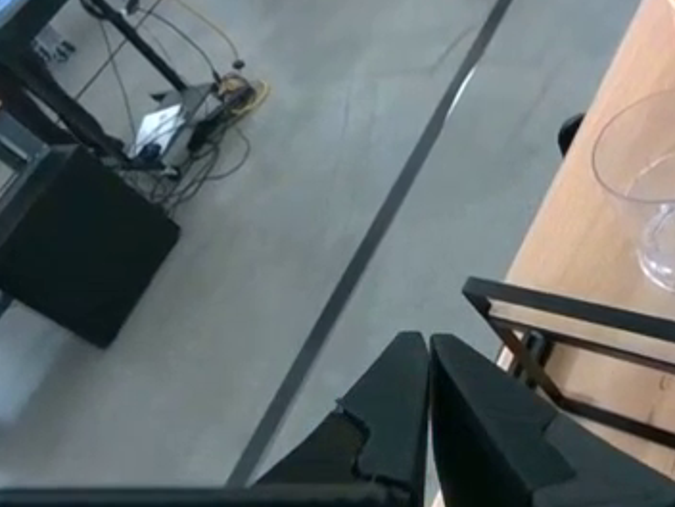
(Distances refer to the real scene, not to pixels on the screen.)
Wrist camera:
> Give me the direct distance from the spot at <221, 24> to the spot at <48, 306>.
roughly 86.6 inches
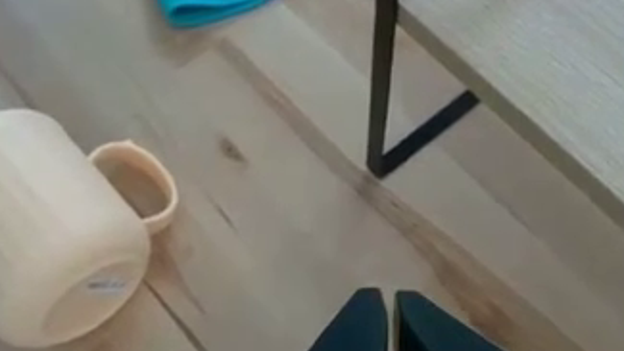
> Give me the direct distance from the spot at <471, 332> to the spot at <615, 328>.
roughly 10.5 inches
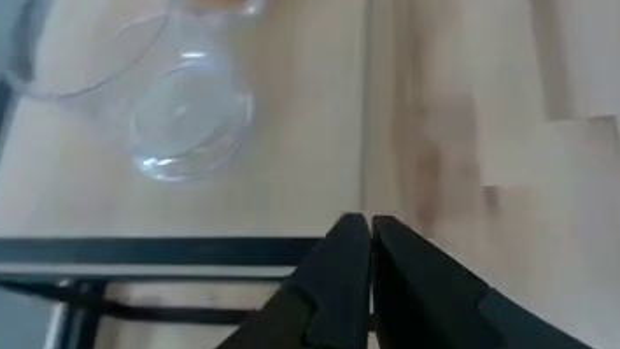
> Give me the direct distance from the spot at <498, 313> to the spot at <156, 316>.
roughly 14.7 inches
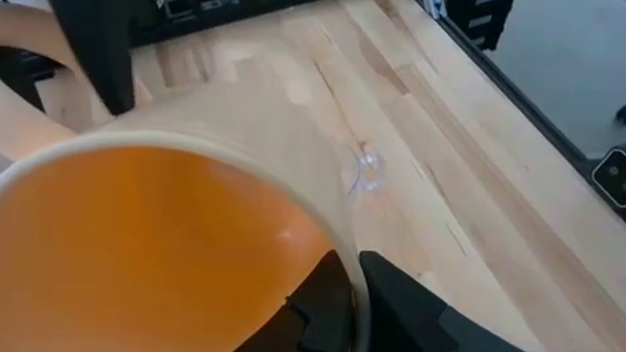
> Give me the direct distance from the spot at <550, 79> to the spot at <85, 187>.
roughly 76.0 inches
